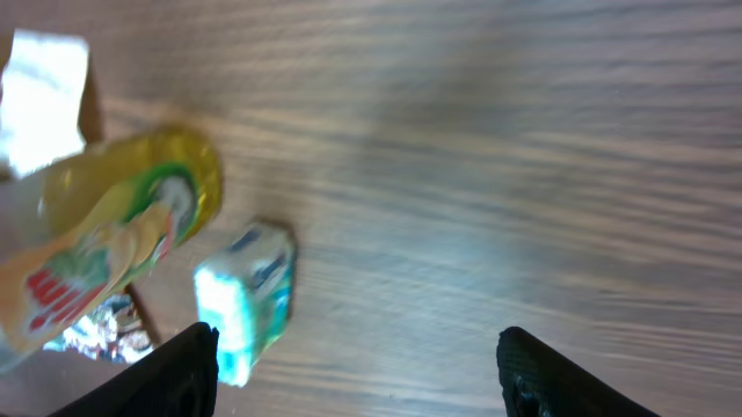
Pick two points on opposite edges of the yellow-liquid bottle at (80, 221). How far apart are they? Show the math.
Real size ≈ 5.3 cm
Edge pixels: (43, 170), (125, 284)
Apparent size = √((125 - 43)² + (284 - 170)²) = 140 px
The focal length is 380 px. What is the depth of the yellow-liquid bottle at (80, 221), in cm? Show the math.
Depth = focal length × real size / apparent size = 380 × 5.3 / 140 = 14.4 cm
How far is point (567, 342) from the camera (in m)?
0.20
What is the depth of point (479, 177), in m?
0.17
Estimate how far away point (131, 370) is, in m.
0.07
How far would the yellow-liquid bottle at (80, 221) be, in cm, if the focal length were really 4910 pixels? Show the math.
Depth = focal length × real size / apparent size = 4910 × 5.3 / 140 = 185.9 cm
